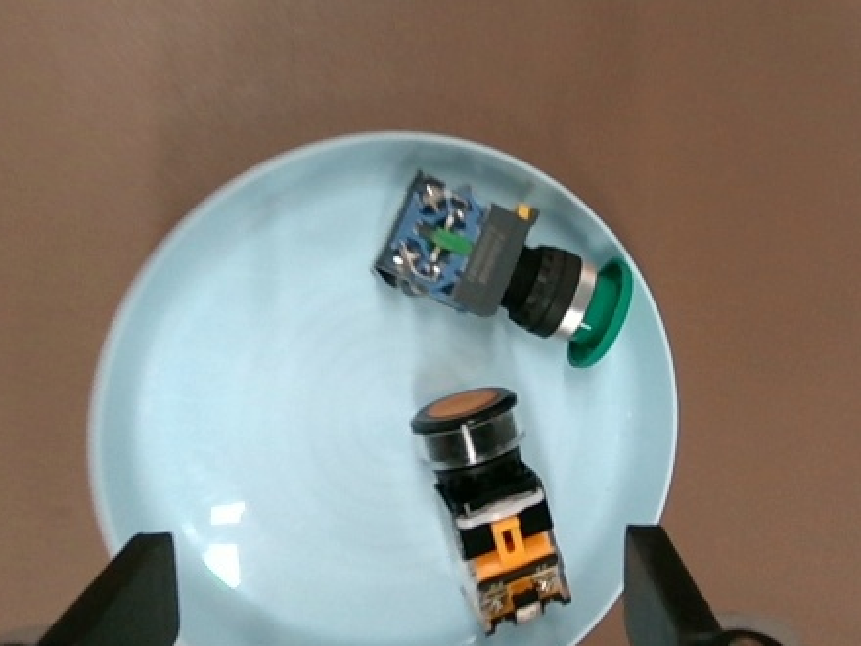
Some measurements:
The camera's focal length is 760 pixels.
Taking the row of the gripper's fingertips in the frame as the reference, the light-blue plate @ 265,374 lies above it.
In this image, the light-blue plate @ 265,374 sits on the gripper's left.
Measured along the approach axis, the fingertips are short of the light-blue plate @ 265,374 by 8.3 cm.
